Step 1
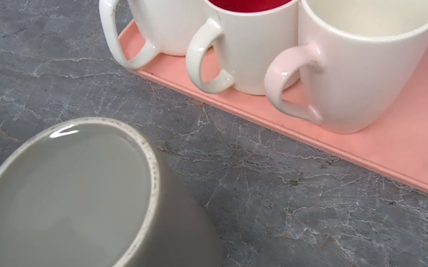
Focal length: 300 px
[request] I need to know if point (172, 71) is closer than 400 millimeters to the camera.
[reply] Yes
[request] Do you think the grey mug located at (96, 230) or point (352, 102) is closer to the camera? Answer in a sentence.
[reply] The grey mug located at (96, 230) is nearer.
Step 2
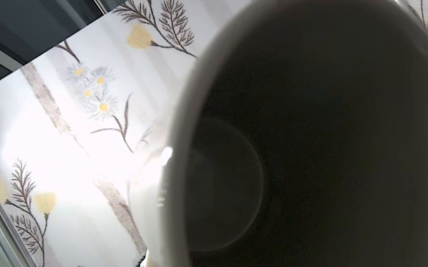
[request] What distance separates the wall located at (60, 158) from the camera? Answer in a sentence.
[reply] It's about 735 millimeters away.
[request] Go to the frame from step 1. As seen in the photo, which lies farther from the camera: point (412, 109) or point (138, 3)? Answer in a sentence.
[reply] Point (138, 3) is further away.
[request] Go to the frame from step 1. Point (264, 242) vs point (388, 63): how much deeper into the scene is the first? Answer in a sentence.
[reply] It's 51 millimeters deeper.
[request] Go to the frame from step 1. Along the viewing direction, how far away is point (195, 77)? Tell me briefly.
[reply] Looks like 233 millimeters.
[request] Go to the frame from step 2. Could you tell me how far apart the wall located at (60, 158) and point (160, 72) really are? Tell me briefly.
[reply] Straight line: 296 millimeters.
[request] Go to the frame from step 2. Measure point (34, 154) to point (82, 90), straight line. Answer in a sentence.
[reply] That's roughly 173 millimeters.
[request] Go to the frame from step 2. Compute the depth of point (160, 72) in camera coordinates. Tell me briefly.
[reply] About 761 millimeters from the camera.
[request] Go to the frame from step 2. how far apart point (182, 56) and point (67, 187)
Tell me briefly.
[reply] Close to 390 millimeters.
